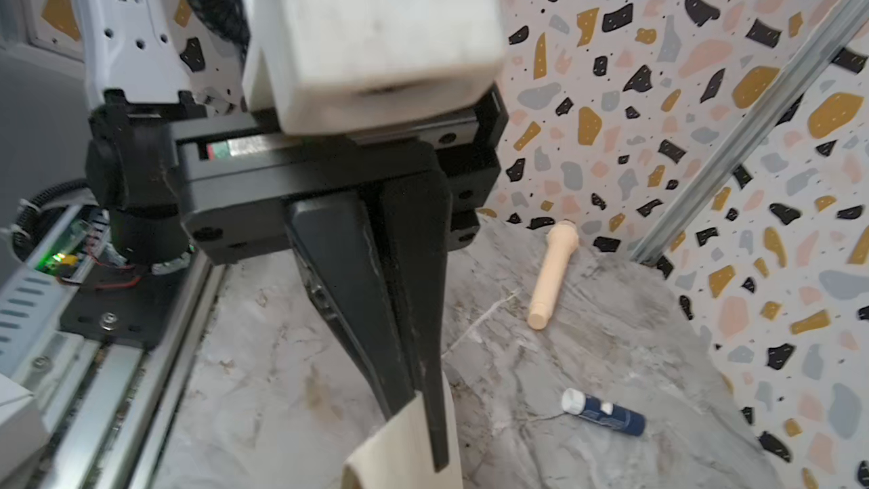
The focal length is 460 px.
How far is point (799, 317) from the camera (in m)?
0.64
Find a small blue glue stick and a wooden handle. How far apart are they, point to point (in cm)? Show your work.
Small blue glue stick: at (601, 413), depth ≈ 50.9 cm
Wooden handle: at (549, 273), depth ≈ 64.2 cm
Difference across the image ≈ 15.3 cm
Depth difference = 64.2 − 50.9 = 13.3 cm
Distance = √(difference across the image² + depth difference²) = √(15.3² + 13.3²) = 20.3 cm
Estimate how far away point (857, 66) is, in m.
0.63
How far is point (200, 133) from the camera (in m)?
0.12
